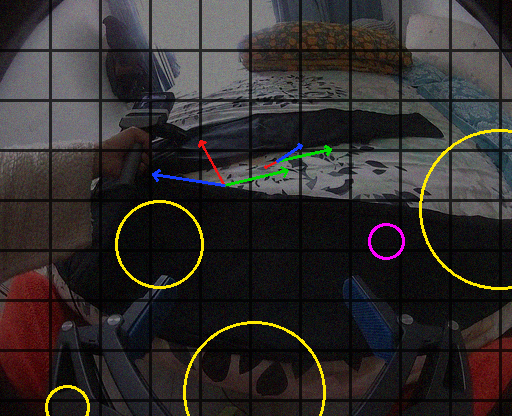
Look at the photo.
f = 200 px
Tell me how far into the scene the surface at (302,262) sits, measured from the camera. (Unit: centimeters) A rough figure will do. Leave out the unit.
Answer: 19
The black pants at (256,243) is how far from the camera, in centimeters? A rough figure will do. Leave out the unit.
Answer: 21
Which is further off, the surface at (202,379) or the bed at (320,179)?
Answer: bed at (320,179)
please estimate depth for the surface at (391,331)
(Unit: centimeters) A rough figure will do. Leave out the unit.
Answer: 6
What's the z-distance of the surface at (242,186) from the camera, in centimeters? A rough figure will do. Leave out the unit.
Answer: 27
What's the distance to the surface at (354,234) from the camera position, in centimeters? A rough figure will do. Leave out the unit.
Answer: 19
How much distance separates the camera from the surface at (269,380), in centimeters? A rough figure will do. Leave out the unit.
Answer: 13
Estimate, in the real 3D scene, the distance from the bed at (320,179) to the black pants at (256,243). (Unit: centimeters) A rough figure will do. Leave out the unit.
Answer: 13
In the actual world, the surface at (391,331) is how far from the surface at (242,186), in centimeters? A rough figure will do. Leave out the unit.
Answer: 25
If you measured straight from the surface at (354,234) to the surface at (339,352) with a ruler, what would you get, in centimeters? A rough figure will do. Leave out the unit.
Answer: 12
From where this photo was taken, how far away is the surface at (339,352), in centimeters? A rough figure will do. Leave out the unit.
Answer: 13
